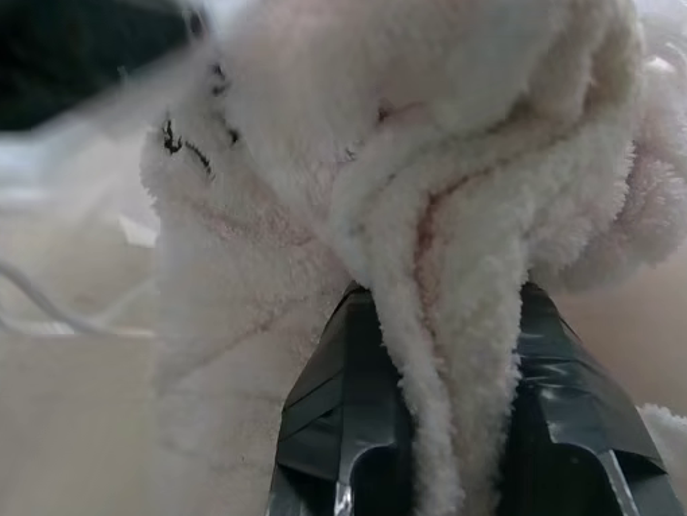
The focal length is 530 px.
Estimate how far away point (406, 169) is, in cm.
6.7
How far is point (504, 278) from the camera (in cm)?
6.0
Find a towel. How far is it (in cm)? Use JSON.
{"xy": [443, 131], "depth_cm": 6.6}
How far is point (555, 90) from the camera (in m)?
0.06
